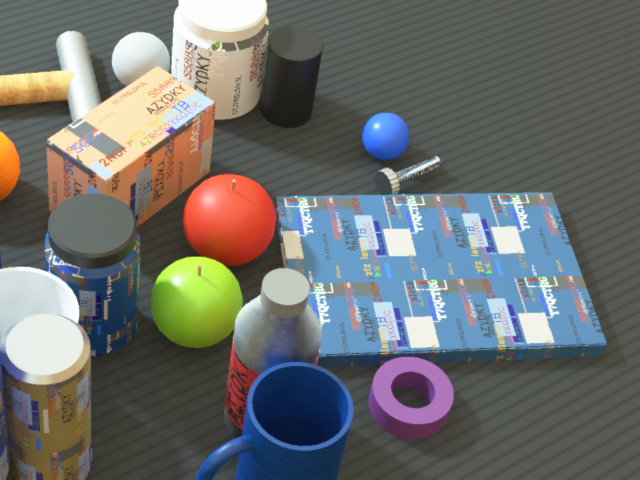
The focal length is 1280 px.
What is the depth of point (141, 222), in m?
1.007
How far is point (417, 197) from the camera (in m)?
1.047
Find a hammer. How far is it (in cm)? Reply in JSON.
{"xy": [58, 83], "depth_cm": 107.3}
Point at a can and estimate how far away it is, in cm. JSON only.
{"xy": [47, 398], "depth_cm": 75.0}
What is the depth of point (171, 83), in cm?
100.8
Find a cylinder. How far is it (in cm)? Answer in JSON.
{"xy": [291, 76], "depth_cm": 106.2}
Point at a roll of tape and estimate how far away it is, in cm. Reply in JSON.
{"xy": [401, 414], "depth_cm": 89.4}
